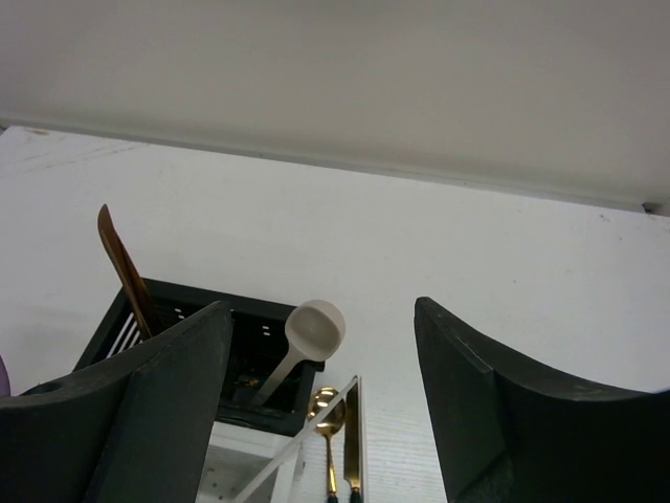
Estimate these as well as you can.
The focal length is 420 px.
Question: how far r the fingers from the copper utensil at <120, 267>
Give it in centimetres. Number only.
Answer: 26.0

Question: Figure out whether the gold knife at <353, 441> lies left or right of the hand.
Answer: right

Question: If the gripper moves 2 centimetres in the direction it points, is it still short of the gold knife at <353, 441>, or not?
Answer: yes

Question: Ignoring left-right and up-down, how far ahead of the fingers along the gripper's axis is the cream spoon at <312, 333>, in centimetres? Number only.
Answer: 7.9

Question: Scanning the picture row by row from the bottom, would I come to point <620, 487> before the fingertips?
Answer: yes

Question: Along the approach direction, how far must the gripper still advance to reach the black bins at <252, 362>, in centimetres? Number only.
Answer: 10.9

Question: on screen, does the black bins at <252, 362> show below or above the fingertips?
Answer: below

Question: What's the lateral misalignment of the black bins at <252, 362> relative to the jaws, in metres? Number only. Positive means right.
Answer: -0.081

